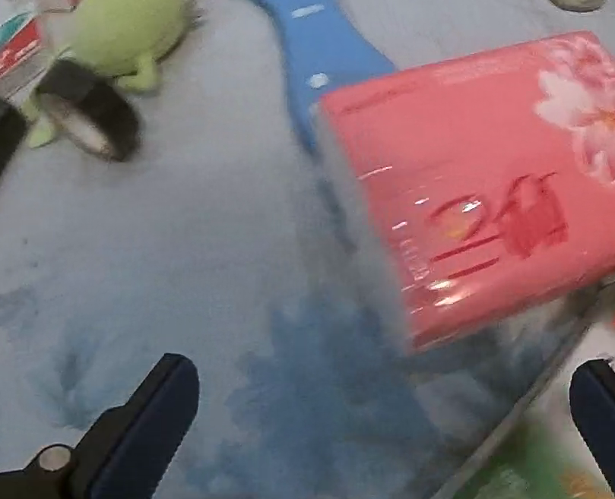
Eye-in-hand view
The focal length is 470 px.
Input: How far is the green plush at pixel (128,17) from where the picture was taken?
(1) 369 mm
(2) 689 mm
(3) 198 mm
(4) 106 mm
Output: (3)
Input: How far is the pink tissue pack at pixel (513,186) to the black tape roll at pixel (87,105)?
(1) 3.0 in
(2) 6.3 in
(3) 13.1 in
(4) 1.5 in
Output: (2)
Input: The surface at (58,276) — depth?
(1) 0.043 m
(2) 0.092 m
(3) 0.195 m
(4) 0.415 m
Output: (3)
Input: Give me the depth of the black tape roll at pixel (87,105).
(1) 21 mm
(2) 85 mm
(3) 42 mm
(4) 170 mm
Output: (4)
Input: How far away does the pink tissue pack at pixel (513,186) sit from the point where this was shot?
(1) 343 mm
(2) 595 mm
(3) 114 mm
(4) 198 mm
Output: (3)
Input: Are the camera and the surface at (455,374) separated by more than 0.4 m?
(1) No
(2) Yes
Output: (1)
